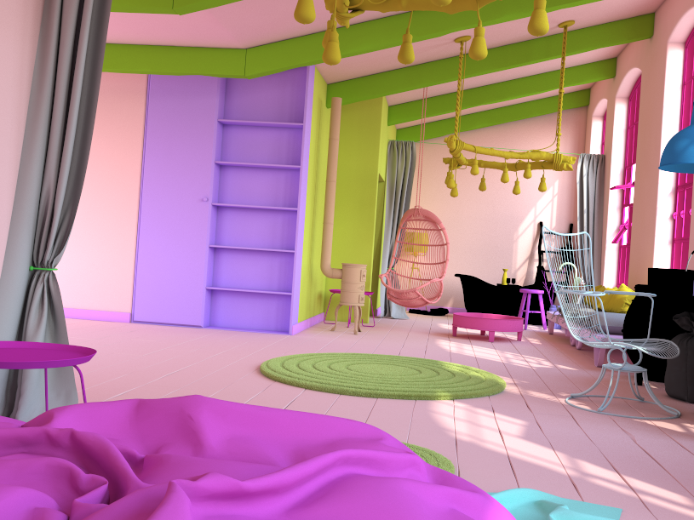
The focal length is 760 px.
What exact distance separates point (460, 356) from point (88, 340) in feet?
11.6

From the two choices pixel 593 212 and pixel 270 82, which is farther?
pixel 593 212

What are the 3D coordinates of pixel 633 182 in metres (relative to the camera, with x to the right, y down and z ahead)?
(3.94, -1.07, 10.28)

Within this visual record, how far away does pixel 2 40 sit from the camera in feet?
11.8

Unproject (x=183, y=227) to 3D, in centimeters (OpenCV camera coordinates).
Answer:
(-182, -36, 849)

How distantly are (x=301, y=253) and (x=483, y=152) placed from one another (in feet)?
7.85

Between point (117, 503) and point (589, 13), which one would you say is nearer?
point (117, 503)

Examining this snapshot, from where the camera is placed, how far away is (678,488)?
3308 mm

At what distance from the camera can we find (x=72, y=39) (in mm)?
3858

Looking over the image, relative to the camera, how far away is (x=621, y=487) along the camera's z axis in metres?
3.27

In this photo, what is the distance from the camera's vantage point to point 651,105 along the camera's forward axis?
8912mm

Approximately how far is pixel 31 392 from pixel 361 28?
5066 mm

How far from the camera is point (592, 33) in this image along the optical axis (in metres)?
9.13

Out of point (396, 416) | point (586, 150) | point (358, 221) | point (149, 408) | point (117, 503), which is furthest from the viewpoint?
point (586, 150)

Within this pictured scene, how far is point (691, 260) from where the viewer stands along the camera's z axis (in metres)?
7.14

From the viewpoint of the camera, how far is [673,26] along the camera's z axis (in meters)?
8.20

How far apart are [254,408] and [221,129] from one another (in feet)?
22.6

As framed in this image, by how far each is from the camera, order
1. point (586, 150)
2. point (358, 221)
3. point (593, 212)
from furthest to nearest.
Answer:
point (586, 150) → point (593, 212) → point (358, 221)

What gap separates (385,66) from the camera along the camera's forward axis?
9243mm

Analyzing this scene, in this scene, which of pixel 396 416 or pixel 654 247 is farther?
pixel 654 247

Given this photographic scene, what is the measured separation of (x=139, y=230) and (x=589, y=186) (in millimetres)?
6678

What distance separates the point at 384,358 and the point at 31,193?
3.51 meters

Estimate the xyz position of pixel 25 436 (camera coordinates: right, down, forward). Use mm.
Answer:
(-770, 422, 1838)
